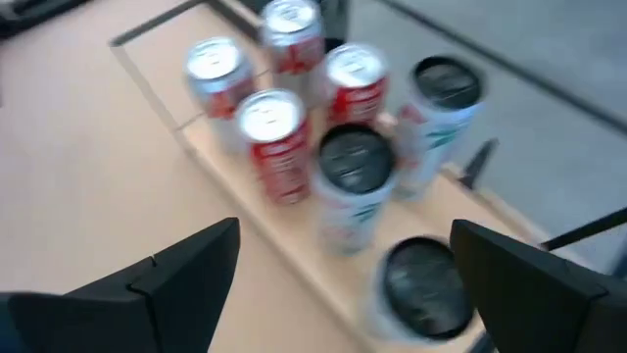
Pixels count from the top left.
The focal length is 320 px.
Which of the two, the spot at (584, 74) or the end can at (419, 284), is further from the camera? spot at (584, 74)
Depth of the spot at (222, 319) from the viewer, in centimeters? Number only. 34.6
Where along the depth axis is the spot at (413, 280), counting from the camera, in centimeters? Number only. 17.5
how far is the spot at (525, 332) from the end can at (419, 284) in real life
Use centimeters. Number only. 10.2
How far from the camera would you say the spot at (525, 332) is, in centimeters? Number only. 7.4
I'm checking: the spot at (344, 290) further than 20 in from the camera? No.
